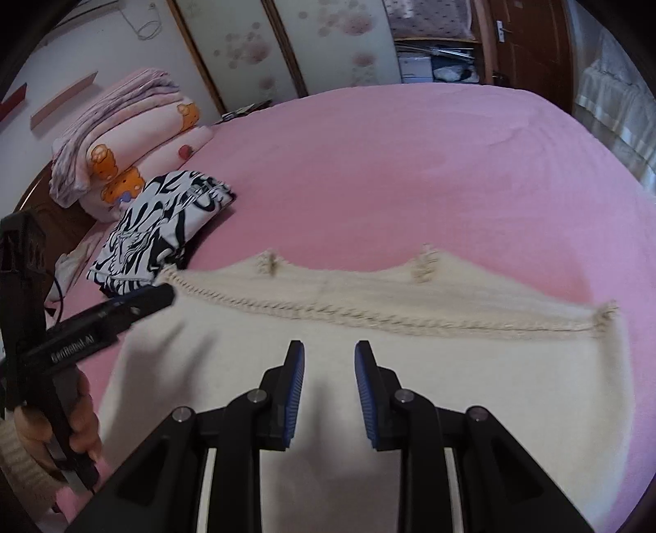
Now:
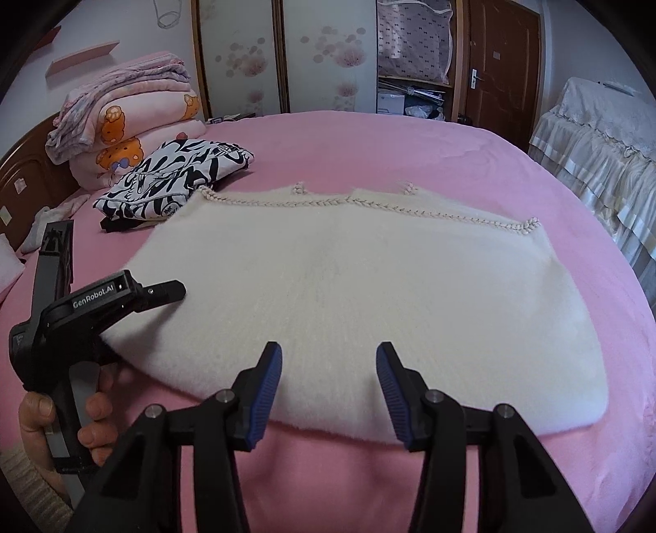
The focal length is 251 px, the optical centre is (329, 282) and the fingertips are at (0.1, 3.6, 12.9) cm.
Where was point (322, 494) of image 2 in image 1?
out of view
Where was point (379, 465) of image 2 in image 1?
out of view
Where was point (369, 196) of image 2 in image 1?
[351, 294]
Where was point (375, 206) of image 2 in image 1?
[355, 320]
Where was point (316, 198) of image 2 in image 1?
[283, 292]
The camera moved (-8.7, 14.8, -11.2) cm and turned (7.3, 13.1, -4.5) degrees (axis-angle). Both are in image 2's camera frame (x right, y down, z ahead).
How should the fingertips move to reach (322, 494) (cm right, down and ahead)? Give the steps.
Match in image 1: out of view, so can't triangulate
Depth ≈ 11.3 cm
Right of the camera ≈ -0.4 cm
Down from the camera ≈ 13.0 cm
From the fingertips = (right, down, depth) − fingertips = (-0.4, 13.0, 11.3) − (0.1, 3.6, 12.9) = (-0.5, 9.4, -1.6) cm
Between the fingers? no
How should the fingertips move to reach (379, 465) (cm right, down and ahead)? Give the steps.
Match in image 1: out of view, so can't triangulate
Depth ≈ 12.5 cm
Right of the camera ≈ 3.1 cm
Down from the camera ≈ 11.5 cm
From the fingertips = (right, down, depth) − fingertips = (3.1, 11.5, 12.5) − (0.1, 3.6, 12.9) = (3.0, 7.9, -0.4) cm
Between the fingers? no
